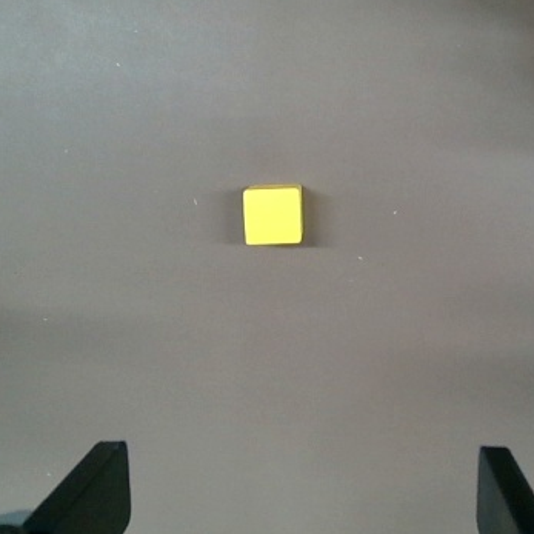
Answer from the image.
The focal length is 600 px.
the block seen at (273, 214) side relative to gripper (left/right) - left
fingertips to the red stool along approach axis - not in frame
